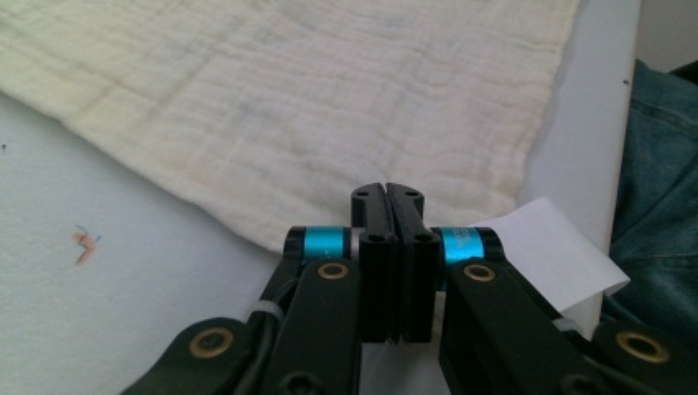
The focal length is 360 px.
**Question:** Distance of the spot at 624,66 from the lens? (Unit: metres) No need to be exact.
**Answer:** 0.17

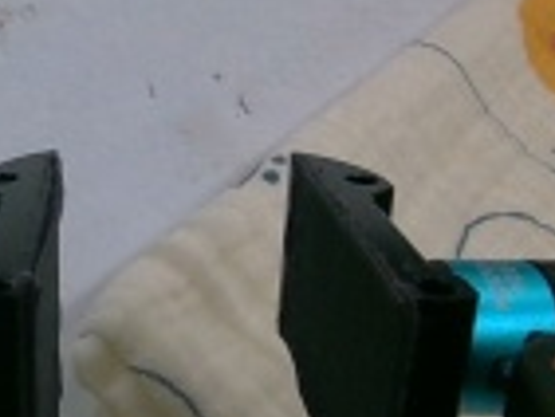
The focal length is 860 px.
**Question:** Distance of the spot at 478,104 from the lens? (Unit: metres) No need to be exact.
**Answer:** 0.20

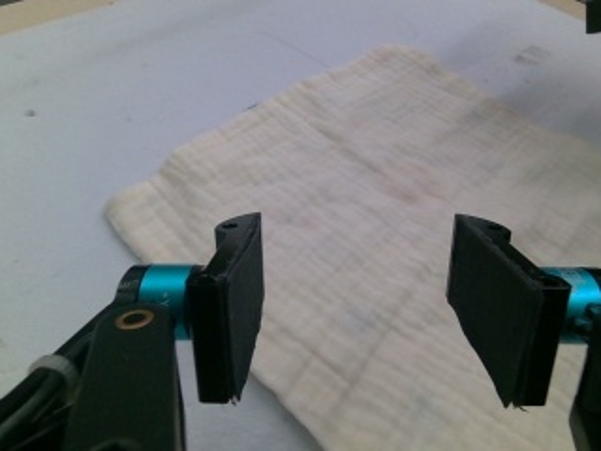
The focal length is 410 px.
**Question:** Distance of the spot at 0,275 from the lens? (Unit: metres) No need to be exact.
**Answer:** 0.19

